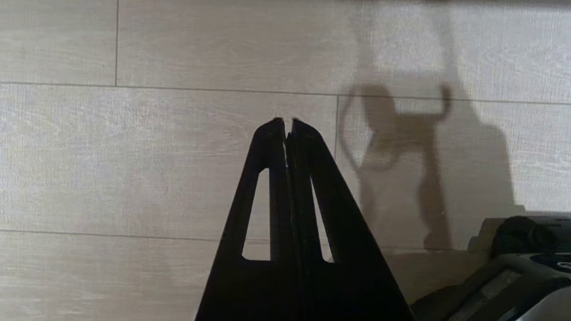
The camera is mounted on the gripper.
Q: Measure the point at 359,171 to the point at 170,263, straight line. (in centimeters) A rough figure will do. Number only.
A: 28
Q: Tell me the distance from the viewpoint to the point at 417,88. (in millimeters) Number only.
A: 560
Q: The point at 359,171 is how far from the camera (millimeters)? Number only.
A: 566
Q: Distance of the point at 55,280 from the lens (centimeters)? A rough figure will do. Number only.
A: 55
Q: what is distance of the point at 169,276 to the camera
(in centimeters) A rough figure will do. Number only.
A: 56
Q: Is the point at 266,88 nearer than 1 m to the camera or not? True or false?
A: true
